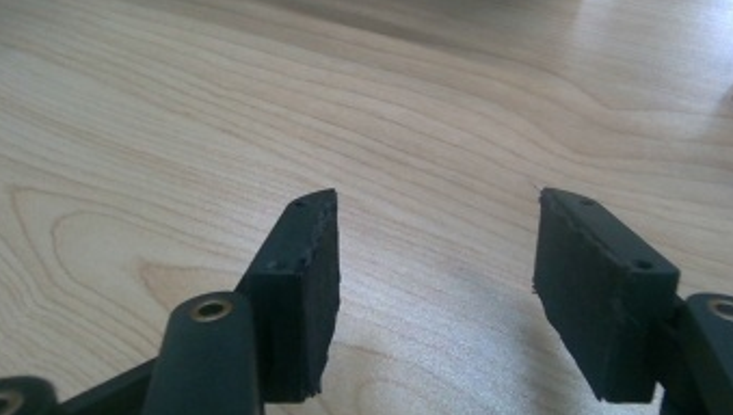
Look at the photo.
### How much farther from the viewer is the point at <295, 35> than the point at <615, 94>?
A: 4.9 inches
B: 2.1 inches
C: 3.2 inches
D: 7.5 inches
B

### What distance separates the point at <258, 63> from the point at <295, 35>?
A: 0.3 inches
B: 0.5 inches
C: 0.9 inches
C

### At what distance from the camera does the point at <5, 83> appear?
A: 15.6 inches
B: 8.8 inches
B

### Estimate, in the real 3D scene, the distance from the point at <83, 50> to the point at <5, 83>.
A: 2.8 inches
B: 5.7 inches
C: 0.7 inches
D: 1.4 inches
D

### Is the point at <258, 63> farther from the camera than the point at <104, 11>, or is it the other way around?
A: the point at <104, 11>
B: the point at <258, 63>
A

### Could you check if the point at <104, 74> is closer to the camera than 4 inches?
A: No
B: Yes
A

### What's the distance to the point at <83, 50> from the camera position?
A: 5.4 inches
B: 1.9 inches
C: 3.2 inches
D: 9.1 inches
D

